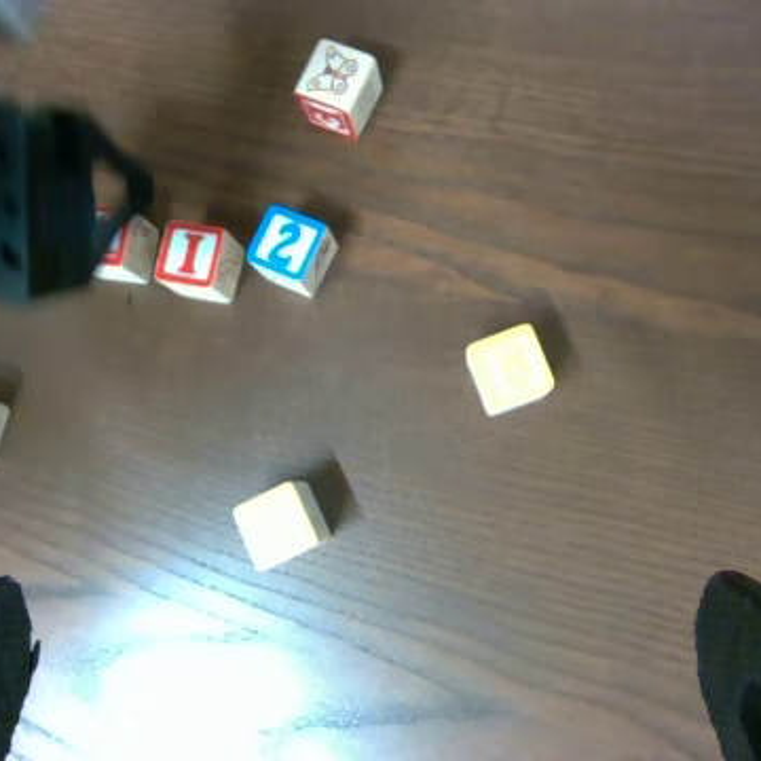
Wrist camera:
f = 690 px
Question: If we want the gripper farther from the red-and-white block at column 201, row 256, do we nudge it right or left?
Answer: right

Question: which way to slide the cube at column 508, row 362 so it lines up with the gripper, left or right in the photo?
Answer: left

